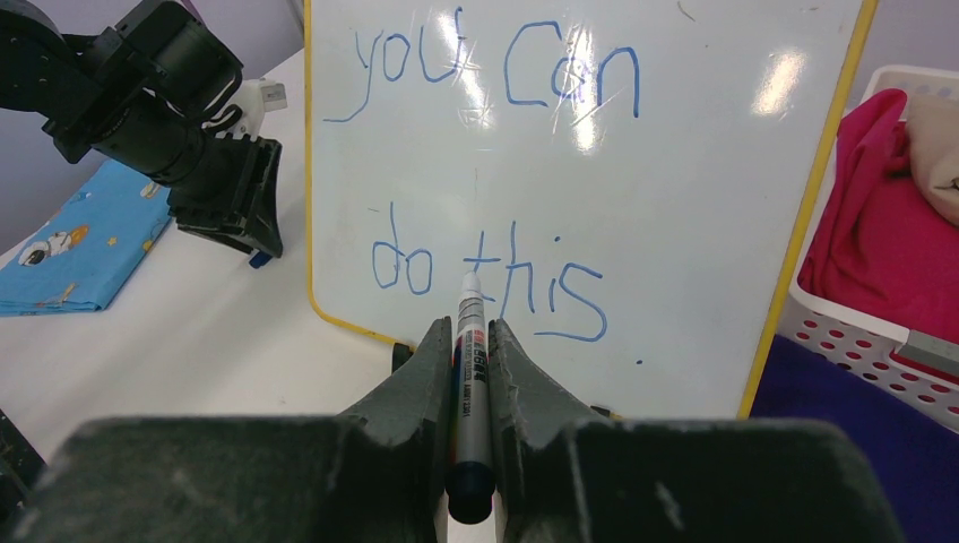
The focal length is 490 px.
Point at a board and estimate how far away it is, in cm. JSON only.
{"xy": [568, 146], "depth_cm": 29.5}
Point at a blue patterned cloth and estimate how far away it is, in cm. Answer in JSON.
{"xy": [68, 272], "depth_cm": 55.1}
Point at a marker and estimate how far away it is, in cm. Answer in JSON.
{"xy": [471, 480], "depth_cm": 9.1}
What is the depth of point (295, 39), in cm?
90.3
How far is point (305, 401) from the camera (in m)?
0.403
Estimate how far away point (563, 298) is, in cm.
31.9
